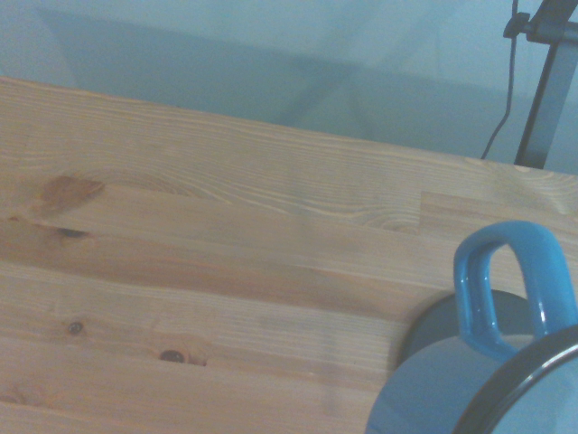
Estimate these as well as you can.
**From the camera, how far is the handle @ column 506, row 279? Report lengths in centimeters. Roughly is fine. Use a full sentence.**
The distance from the camera to the handle @ column 506, row 279 is 48 cm.

**Note to self: check how much farther the spot at column 371, row 69 is from the camera than the spot at column 326, row 252. Report lengths in centimeters. Roughly is fine. Use a full sentence.**
The depth gap between the spot at column 326, row 252 and the farther spot at column 371, row 69 is 39 cm.

**depth of the spot at column 116, row 272
Report lengths in centimeters. Roughly is fine. Use a full sentence.**
In camera coordinates, the spot at column 116, row 272 has a depth of 45 cm.

